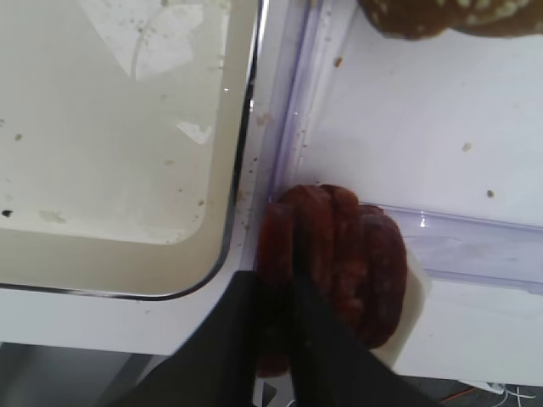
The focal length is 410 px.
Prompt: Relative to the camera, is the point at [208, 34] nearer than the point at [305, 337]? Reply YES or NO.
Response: NO

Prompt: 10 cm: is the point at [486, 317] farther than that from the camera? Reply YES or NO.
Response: YES

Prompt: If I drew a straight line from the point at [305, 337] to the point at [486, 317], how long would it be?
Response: 17.8 cm

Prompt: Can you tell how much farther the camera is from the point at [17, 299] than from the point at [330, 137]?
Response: 2.6 cm

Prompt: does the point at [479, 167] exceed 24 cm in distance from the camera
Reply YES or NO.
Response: NO

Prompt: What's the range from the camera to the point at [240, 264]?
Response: 19.6 cm

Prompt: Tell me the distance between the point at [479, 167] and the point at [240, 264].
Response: 11.5 cm

